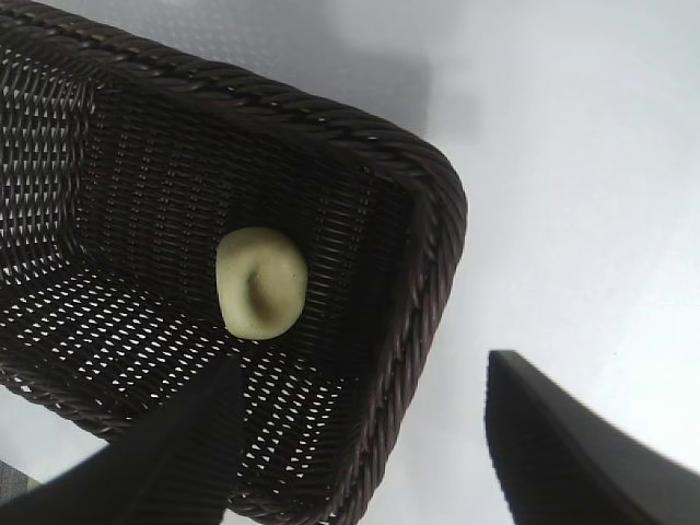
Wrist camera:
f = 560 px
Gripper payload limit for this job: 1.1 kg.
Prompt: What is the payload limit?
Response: 1.1 kg

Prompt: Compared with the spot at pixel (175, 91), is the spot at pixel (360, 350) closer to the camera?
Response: no

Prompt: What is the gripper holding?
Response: Nothing

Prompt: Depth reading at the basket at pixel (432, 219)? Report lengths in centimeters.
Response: 20.2 centimetres

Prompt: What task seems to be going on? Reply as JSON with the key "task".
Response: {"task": "picking up or placing a pale yellow-green object in a dark woven basket"}

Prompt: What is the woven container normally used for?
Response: Holding or storing things

